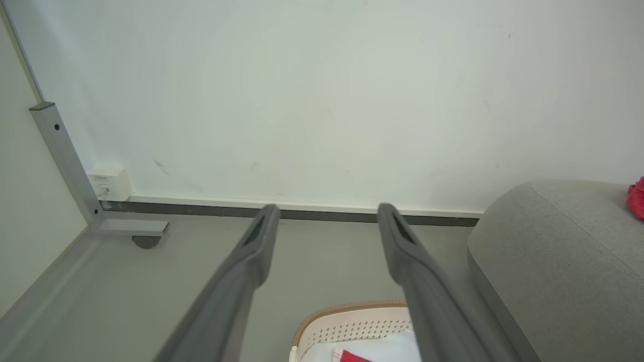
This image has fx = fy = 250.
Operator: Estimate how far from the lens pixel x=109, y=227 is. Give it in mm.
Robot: 623 millimetres
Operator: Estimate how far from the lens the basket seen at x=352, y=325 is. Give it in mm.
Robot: 460 millimetres
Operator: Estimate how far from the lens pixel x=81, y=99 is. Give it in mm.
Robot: 586 millimetres
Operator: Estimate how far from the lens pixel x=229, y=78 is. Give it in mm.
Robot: 587 millimetres
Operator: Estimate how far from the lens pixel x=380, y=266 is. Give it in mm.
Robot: 715 millimetres
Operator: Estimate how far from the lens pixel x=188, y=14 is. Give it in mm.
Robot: 511 millimetres
